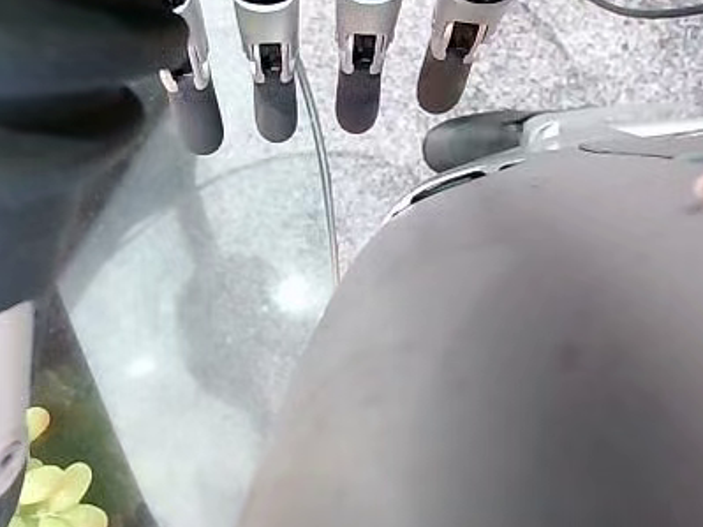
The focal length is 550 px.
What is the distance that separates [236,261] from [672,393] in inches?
26.45

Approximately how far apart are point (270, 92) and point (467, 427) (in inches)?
3.34

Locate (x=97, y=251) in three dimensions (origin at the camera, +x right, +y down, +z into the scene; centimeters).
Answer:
(-36.6, -1.7, 77.7)

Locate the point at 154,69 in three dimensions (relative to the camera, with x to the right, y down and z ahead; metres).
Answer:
(-0.017, -0.017, 0.048)

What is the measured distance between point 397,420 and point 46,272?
6.2 cm

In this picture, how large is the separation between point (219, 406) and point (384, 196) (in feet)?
1.223

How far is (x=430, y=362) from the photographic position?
10.1 centimetres

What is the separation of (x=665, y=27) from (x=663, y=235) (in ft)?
1.900

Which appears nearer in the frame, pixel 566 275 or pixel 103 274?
pixel 566 275

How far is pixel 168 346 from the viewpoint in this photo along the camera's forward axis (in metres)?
0.773

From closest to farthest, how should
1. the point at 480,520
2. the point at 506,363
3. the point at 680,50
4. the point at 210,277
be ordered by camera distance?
the point at 480,520 → the point at 506,363 → the point at 680,50 → the point at 210,277

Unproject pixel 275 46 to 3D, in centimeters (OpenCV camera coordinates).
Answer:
(-1.6, -4.5, 11.7)

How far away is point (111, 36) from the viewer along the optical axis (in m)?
0.041

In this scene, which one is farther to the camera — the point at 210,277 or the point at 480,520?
the point at 210,277

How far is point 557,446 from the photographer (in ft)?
0.271

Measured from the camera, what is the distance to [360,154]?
66.8 cm

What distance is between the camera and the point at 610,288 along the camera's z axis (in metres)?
0.105

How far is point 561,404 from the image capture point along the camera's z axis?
3.45 inches

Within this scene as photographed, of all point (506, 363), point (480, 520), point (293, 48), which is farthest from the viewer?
point (293, 48)

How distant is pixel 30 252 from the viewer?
0.146ft

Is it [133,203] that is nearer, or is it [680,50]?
[680,50]

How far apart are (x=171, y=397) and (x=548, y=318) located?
766 millimetres

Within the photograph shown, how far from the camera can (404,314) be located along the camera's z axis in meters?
0.116
